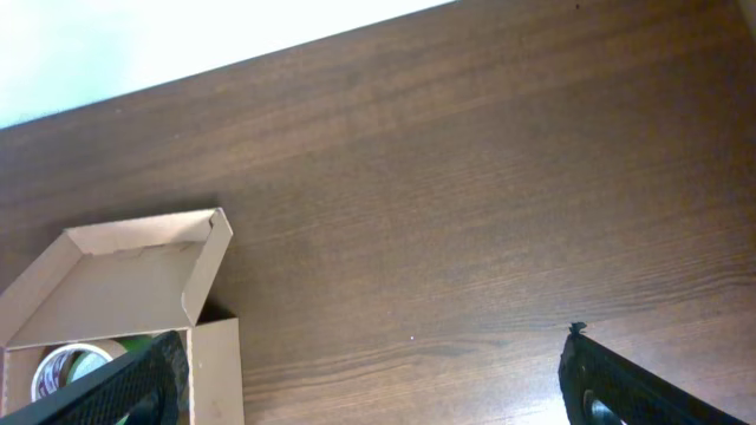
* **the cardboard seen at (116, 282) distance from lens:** 425 millimetres
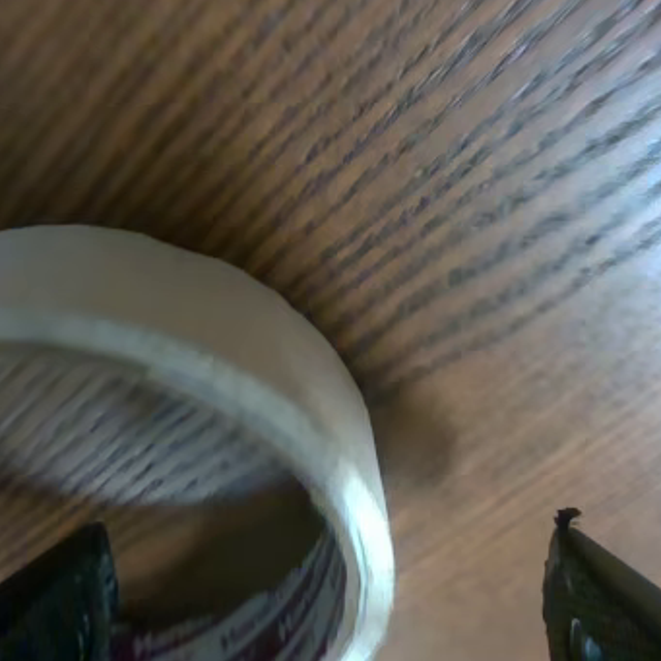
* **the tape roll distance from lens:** 70 millimetres
